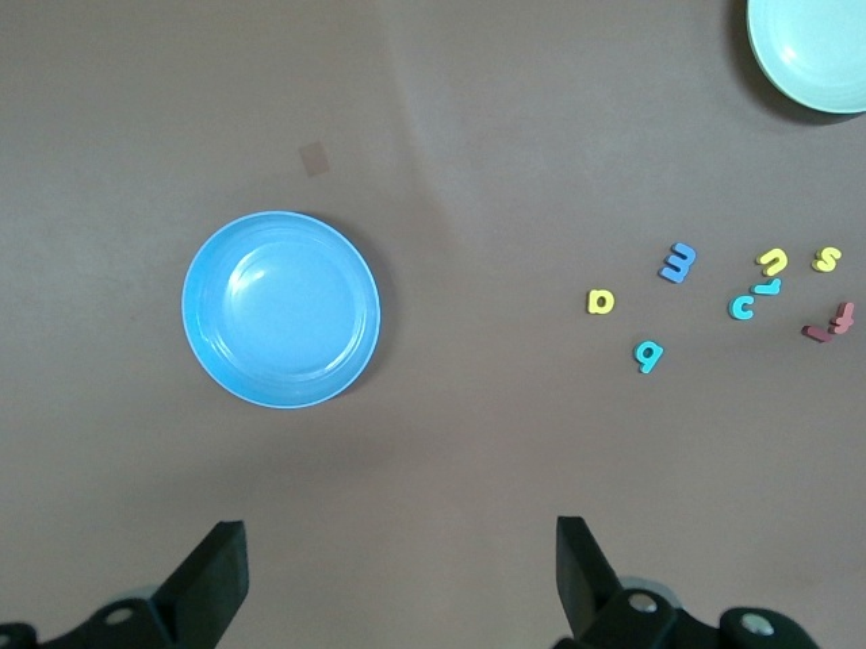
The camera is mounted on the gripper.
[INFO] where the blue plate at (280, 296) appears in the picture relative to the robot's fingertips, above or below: above
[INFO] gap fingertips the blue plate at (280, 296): 41.4 centimeters
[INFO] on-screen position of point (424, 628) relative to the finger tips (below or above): below
